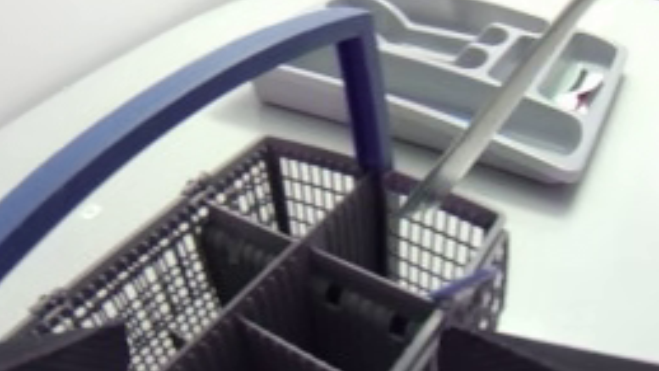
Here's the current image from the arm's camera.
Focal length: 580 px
(1) Compare the grey drawer organizer at 443,29 with the blue handle at 133,125: which one is closer to the camera?
Solution: blue handle
(2) Which is at less depth: the surface at 41,285 or the surface at 456,362?
Solution: surface at 456,362
(3) Now determine: the surface at 639,257 or the surface at 354,74, which is farther from the camera?
Solution: surface at 639,257
